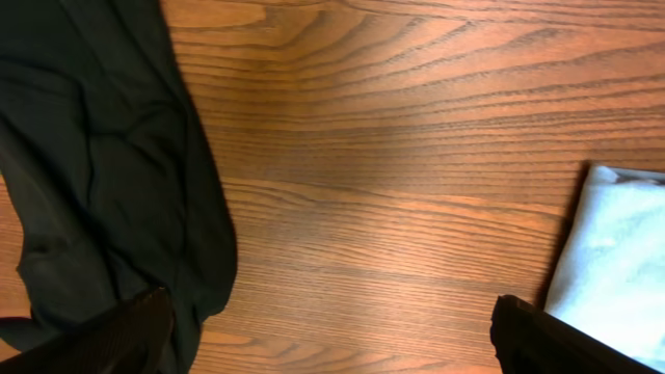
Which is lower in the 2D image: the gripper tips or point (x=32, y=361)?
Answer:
In the 2D image, point (x=32, y=361) appears lower than the gripper tips.
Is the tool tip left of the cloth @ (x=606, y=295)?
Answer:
yep
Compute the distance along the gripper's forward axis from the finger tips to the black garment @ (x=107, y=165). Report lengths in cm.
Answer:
Still 16.6 centimetres.
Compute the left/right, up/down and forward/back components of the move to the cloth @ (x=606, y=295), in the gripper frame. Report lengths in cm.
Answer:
In the end effector's own frame, reaching the cloth @ (x=606, y=295) takes a move of 20.7 centimetres right, 11.2 centimetres down and 12.1 centimetres forward.
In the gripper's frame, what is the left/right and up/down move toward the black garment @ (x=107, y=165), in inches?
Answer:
The gripper should go 6.8 inches left and 1.0 inches down.
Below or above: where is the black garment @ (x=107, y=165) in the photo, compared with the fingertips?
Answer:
In the photo, the black garment @ (x=107, y=165) is above the fingertips.
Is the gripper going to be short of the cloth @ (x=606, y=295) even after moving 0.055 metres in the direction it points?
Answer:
yep
